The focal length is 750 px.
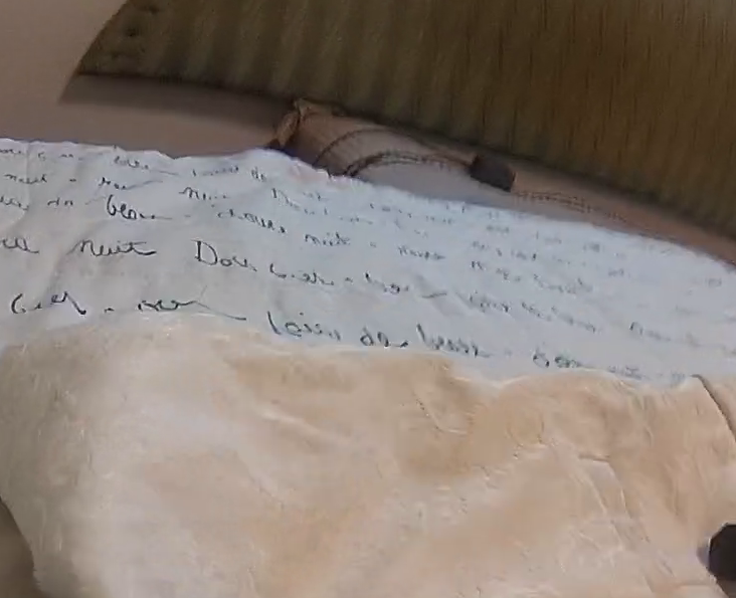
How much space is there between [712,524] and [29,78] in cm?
130.1

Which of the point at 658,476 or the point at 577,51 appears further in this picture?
the point at 577,51

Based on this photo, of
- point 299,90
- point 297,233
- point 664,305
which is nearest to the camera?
point 297,233

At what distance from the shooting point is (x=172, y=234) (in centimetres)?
41.4

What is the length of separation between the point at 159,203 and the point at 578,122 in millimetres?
1360

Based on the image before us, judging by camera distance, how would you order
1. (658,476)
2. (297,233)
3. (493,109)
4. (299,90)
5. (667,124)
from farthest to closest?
(667,124) → (493,109) → (299,90) → (297,233) → (658,476)

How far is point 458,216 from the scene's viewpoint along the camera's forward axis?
693mm

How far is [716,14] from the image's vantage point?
65.33 inches

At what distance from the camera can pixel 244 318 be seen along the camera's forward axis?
1.120ft

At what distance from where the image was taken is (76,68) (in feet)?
4.04

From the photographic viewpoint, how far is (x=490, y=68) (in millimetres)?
1491

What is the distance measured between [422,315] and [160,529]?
0.29 m

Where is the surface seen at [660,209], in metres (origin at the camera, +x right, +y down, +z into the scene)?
(0.749, -0.252, 1.818)

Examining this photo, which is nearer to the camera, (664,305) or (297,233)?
(297,233)

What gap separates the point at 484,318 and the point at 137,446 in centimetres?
31.5

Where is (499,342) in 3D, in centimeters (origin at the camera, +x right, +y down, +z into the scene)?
(7.3, 2.2, 41.4)

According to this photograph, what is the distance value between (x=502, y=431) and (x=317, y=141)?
1068 mm

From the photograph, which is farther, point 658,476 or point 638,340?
point 638,340

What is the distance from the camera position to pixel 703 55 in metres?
1.69

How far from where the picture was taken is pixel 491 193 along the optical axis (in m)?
1.13

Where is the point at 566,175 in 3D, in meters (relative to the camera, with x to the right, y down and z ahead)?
(0.457, -0.291, 1.668)

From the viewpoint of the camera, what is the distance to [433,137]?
150.8 centimetres

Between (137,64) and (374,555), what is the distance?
1.24 meters
